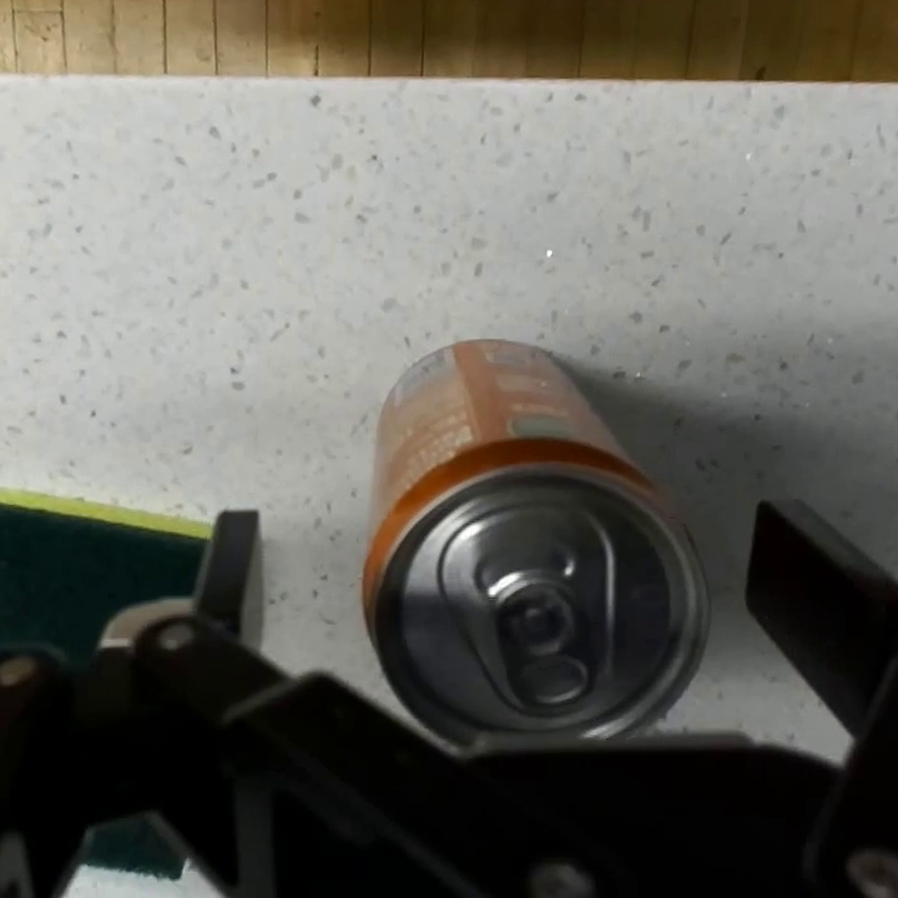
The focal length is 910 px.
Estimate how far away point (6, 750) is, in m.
0.095
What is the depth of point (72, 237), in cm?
23.6
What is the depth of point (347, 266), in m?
0.235
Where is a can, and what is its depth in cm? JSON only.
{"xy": [534, 575], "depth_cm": 14.9}
